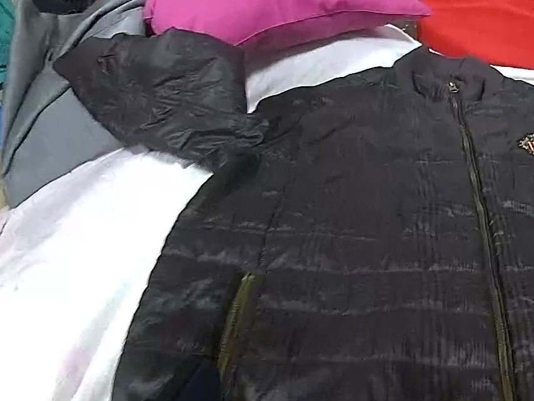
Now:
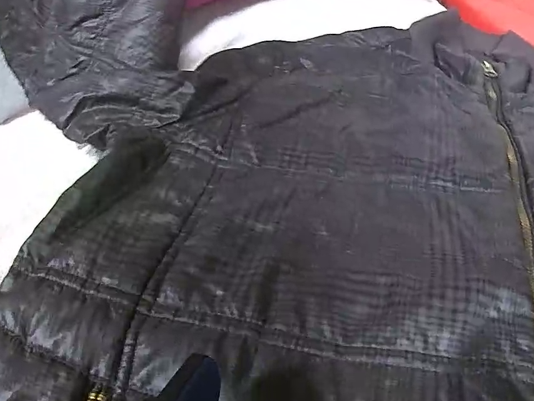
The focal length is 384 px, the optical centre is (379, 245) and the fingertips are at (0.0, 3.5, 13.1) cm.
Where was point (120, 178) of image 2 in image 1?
[237, 176]
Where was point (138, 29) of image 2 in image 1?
[218, 86]
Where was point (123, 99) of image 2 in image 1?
[222, 132]
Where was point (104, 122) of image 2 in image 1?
[214, 146]
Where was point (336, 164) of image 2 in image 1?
[361, 159]
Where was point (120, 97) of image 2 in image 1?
[221, 130]
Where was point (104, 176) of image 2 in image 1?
[226, 176]
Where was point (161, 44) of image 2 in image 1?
[236, 95]
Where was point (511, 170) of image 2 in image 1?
[465, 149]
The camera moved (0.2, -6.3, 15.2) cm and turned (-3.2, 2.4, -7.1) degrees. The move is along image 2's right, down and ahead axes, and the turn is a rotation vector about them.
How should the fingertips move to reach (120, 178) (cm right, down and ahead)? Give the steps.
Match in image 1: (237, 176)
Lens distortion: too large to triangulate
Depth: about 16.8 cm
Right of the camera: about -13.8 cm
Down from the camera: about -3.6 cm
Offset = (right, down, depth) - fingertips = (-13.8, -3.6, 16.8) - (0.0, 3.5, 13.1) = (-13.8, -7.1, 3.7) cm
Between the fingers? no
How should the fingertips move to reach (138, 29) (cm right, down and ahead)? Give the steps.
Match in image 1: (218, 86)
Lens distortion: too large to triangulate
Depth: about 19.8 cm
Right of the camera: about -17.0 cm
Down from the camera: about -15.2 cm
Offset = (right, down, depth) - fingertips = (-17.0, -15.2, 19.8) - (0.0, 3.5, 13.1) = (-17.0, -18.7, 6.7) cm
Between the fingers? no
